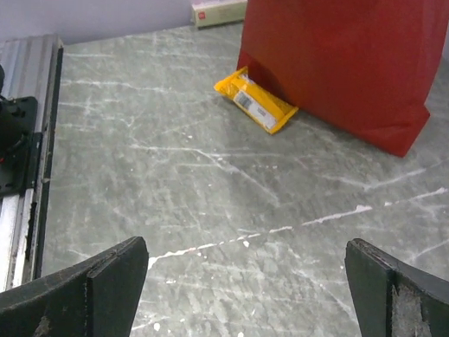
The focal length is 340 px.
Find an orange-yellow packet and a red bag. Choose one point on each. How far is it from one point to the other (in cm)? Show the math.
Orange-yellow packet: at (271, 112), depth ~ 53.5 cm
Red bag: at (351, 60), depth ~ 39.8 cm
Difference in the image plane ~ 9.3 cm
Depth difference = 53.5 - 39.8 = 13.7 cm
Straight-line distance = sqrt(difference in the image plane**2 + depth difference**2) = sqrt(9.3**2 + 13.7**2) = 16.6 cm
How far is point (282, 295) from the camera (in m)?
0.398
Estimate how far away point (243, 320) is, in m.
0.384
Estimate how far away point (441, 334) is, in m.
0.076
